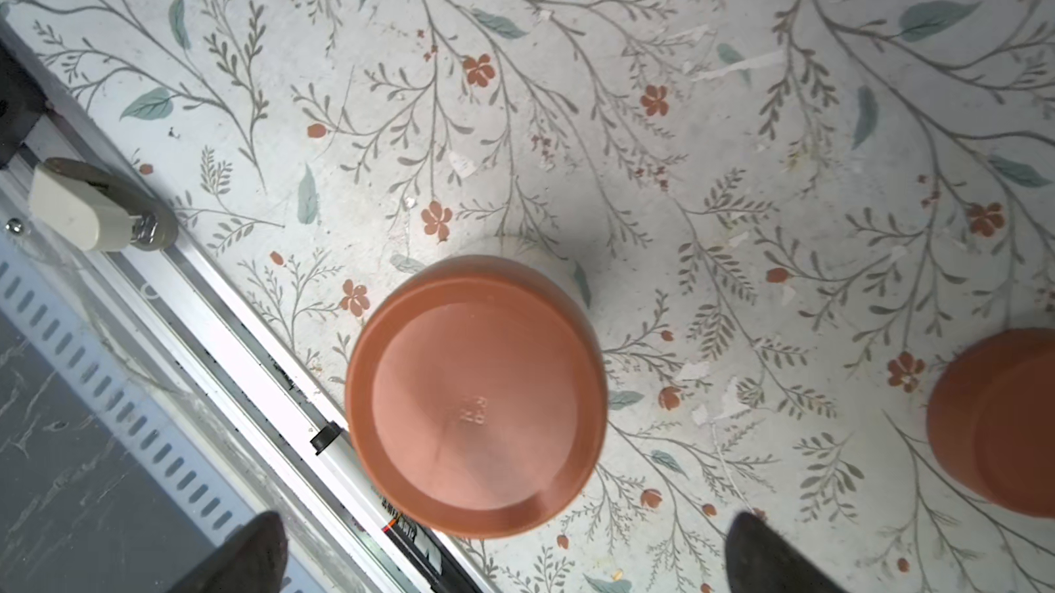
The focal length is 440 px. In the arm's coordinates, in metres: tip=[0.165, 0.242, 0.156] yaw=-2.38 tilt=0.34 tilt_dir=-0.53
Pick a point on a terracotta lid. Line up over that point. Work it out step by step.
Terracotta lid: at (474, 380)
Spot straight below the gripper: (524, 456)
Offset right in the picture ≈ -0.014 m
Offset up in the picture ≈ 0.022 m
Picture right, in the arm's axes = (cos(yaw), sin(yaw)) = (cos(-2.38), sin(-2.38)) = (-0.724, -0.690)
Picture up, in the arm's axes = (-sin(yaw), cos(yaw)) = (0.690, -0.724)
Move = offset right × picture right + offset up × picture up = -0.014 × (-0.724, -0.690) + 0.022 × (0.690, -0.724) = (0.025, -0.006) m
New position = tip + move = (0.165, 0.242) + (0.025, -0.006) = (0.190, 0.236) m
Distance to move = √(0.025² + (-0.006)²) = 0.026 m
Lined up already (within 0.02 m)? 0.026 ≥ 0.02, so no
